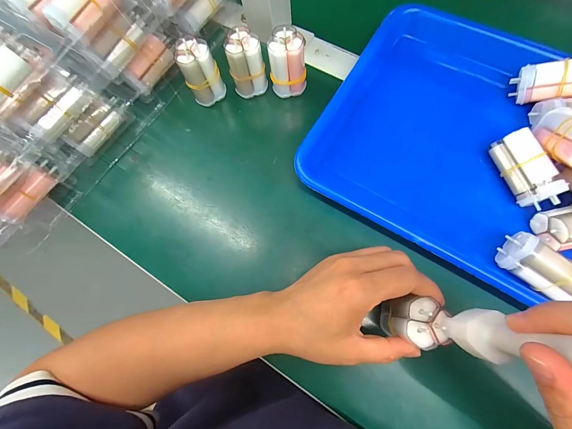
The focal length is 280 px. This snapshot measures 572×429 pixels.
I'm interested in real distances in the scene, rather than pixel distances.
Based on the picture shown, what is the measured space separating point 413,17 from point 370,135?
5.49 inches

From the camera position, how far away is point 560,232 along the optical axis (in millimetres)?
229

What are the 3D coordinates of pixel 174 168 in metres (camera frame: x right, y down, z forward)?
(-0.127, -0.052, 0.314)

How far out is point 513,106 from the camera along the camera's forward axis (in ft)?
0.944

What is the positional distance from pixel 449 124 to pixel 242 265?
26.3 centimetres

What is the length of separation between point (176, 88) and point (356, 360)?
34.3 centimetres

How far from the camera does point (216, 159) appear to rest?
31.2 cm

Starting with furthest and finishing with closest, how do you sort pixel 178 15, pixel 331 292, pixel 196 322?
pixel 178 15, pixel 196 322, pixel 331 292

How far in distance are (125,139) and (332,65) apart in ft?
0.847

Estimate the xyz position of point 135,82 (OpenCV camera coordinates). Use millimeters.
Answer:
(-169, -148, 309)

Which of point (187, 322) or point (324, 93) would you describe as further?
point (324, 93)

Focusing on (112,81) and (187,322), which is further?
(112,81)

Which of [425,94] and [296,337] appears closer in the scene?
[296,337]

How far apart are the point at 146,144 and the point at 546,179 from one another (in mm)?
402

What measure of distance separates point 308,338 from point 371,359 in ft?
0.161

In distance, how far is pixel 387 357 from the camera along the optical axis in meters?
0.201

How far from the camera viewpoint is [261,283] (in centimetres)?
27.1

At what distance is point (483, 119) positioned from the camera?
290mm

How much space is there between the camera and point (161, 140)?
32.3 cm

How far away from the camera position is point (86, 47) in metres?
0.259

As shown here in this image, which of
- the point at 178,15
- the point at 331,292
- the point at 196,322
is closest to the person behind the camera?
the point at 331,292

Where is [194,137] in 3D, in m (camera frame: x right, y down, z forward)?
(-0.107, -0.089, 0.321)

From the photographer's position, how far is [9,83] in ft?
0.735
